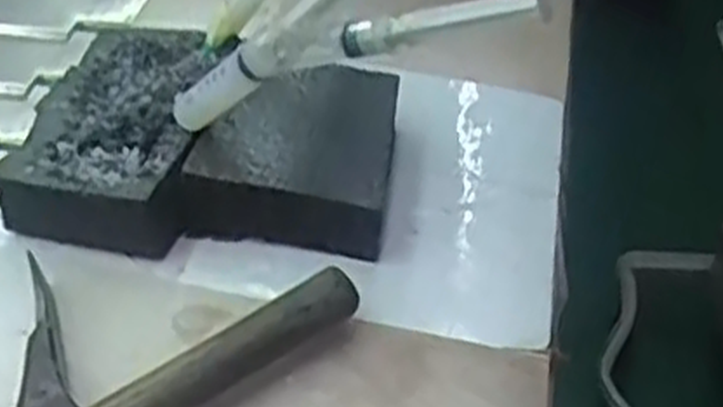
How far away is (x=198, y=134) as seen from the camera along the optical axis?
0.45 metres

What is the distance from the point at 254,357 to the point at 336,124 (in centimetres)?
13.3

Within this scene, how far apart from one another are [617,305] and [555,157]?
0.87 m

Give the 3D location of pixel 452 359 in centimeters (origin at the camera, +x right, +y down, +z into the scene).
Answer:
(3.5, 6.0, 39.2)

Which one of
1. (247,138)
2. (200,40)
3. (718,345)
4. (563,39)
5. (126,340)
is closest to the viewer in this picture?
(126,340)

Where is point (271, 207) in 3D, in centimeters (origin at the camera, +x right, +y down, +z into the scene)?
(-3.8, 0.2, 43.2)

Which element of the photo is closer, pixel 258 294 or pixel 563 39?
pixel 258 294

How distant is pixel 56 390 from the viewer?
1.191 feet

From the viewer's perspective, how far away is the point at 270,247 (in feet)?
1.46

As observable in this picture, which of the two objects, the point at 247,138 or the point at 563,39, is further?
the point at 563,39

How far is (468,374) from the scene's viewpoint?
385 millimetres

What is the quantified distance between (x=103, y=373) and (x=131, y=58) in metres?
0.17

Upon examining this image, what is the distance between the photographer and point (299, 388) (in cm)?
38.8

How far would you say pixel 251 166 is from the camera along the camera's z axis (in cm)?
44.1

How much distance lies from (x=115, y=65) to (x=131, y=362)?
0.546 ft

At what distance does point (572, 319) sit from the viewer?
4.333 feet

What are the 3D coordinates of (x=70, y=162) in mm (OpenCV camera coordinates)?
(-127, -18, 445)

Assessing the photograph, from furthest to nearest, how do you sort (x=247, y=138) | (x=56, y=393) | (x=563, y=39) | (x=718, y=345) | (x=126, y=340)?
(x=718, y=345)
(x=563, y=39)
(x=247, y=138)
(x=126, y=340)
(x=56, y=393)

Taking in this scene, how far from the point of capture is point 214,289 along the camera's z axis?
0.43 meters

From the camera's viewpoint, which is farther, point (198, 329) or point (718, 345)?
point (718, 345)

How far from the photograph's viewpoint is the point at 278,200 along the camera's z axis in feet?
1.41

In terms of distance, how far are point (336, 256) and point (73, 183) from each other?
0.377 ft

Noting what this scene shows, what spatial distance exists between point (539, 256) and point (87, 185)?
0.20 m
